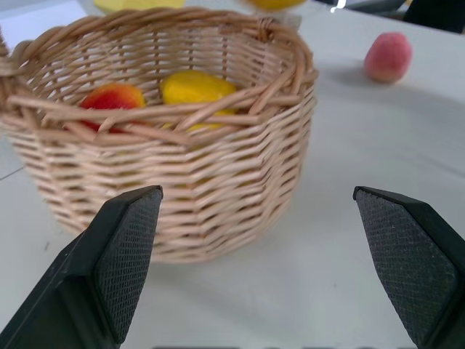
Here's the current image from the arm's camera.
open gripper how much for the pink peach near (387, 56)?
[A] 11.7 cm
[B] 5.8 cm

[B]

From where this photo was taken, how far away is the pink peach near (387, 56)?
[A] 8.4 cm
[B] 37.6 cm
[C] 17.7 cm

[B]

